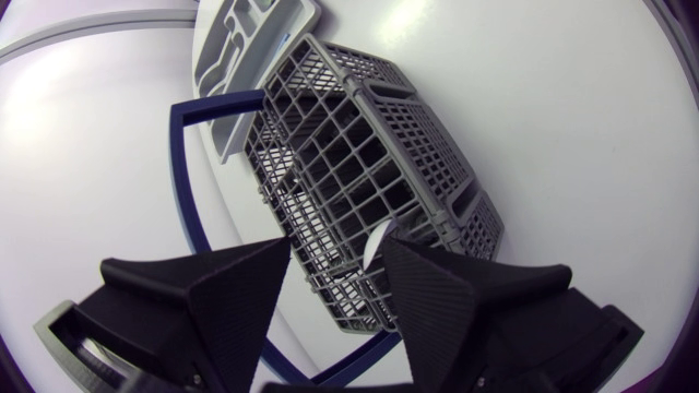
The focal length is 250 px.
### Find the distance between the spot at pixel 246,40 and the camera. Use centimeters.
33.9 cm

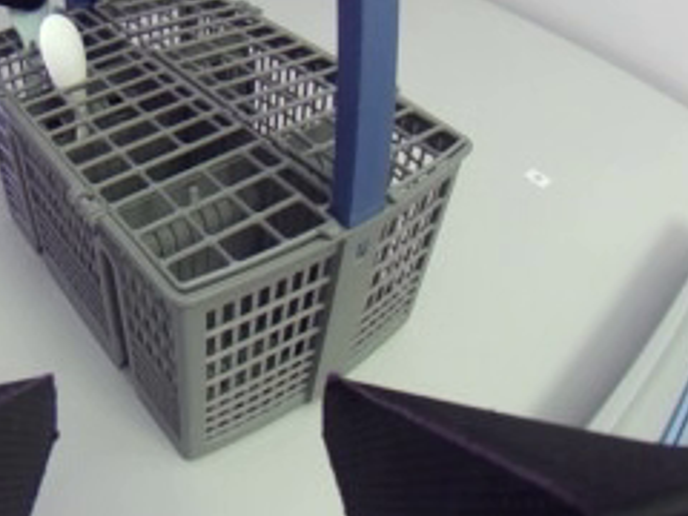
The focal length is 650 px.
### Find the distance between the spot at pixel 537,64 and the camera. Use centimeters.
60.6 cm

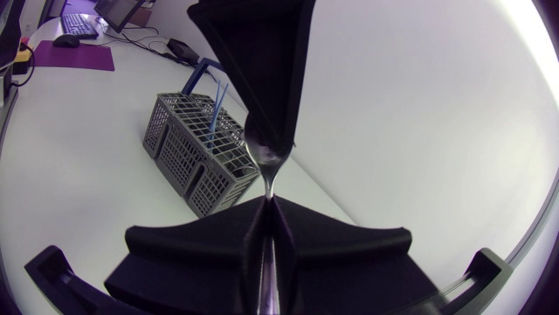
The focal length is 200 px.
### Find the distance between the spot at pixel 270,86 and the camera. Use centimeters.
8.7 cm

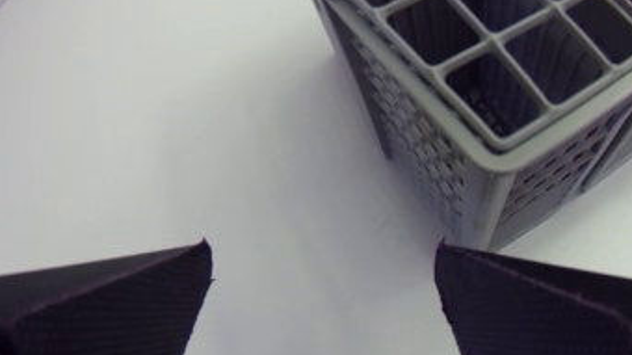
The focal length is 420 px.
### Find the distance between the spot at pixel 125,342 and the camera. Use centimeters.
7.2 cm

